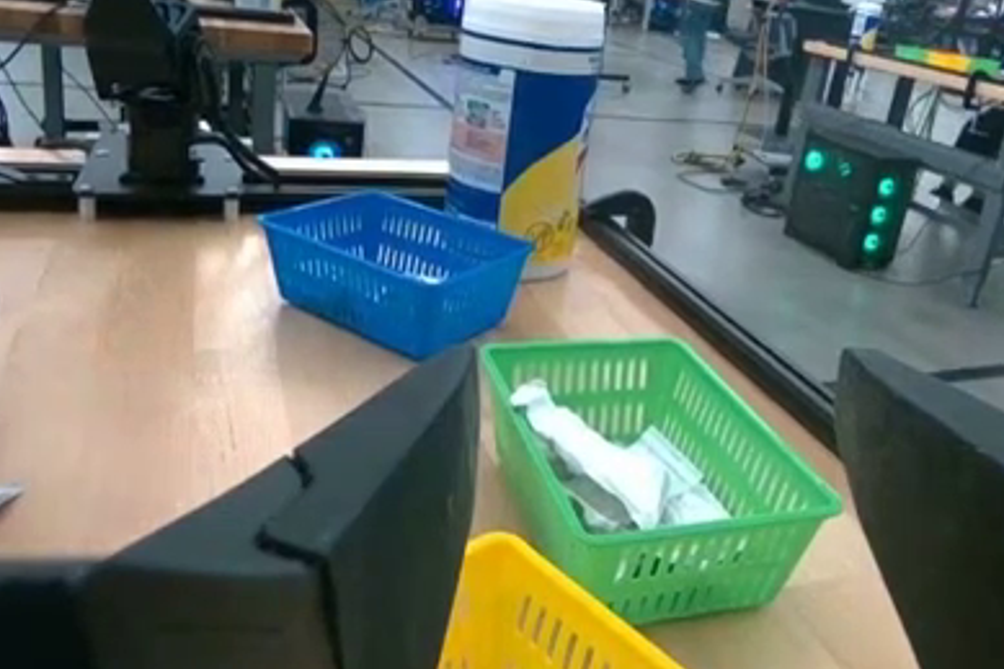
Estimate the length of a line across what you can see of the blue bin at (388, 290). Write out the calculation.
Real size ≈ 17.3 cm
Opposite edges: (258, 220), (505, 312)
Apparent size = sqrt((505 - 258)^2 + (312 - 220)^2) = 264 px
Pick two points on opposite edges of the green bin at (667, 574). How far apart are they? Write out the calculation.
Real size ≈ 16.7 cm
Opposite edges: (507, 343), (767, 598)
Apparent size = sqrt((767 - 507)^2 + (598 - 343)^2) = 364 px
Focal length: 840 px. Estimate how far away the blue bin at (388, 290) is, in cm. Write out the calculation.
Distance from the camera = focal length * real size / apparent size = 840 * 17.3 / 264 = 55.0 cm
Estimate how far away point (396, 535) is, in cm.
7.5
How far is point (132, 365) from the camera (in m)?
0.472
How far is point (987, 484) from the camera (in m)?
0.072
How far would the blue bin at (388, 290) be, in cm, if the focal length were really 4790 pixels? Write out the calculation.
Distance from the camera = focal length * real size / apparent size = 4790 * 17.3 / 264 = 313.9 cm
